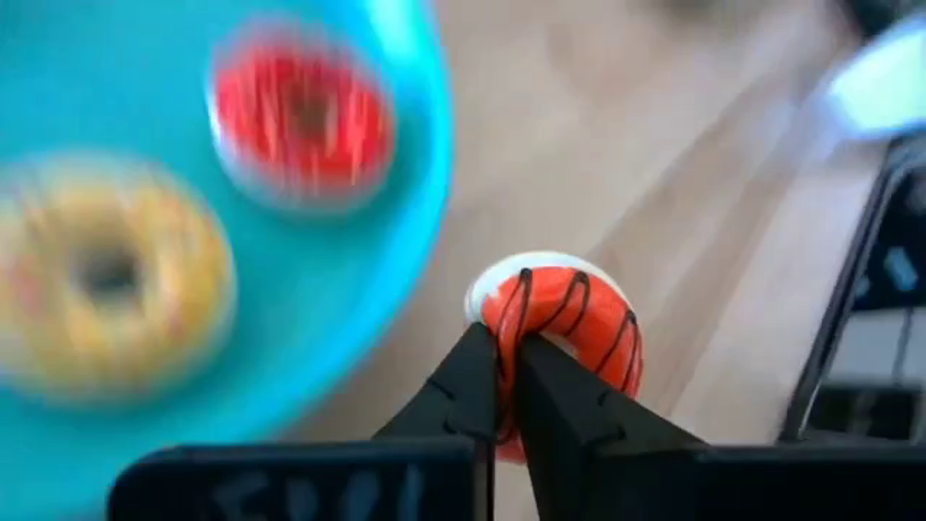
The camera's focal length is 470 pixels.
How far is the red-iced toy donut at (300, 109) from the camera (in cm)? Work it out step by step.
True size: about 4.8 cm
Edges: (211, 122), (394, 122)
Size in the image = 394 - 211 = 183 px
Distance = focal length * true size / size in the image = 470 * 4.8 / 183 = 12.3 cm
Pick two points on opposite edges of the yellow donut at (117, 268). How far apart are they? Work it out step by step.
True size: about 5.6 cm
Edges: (117, 159), (117, 401)
Size in the image = 401 - 159 = 242 px
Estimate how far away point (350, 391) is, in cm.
13.2
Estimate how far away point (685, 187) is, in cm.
24.1
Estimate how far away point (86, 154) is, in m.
0.107
